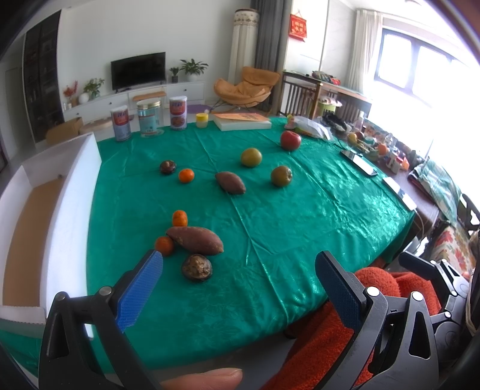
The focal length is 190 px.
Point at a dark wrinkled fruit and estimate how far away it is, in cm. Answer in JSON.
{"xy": [197, 267], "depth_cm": 23.2}
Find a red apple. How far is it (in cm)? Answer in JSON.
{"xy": [290, 140], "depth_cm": 54.4}
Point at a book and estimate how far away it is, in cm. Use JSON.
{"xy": [244, 121], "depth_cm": 67.0}
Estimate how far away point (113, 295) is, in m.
0.06
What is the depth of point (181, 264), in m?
0.26
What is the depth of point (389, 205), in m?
0.42
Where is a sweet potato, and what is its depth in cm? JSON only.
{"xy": [196, 240], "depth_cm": 25.8}
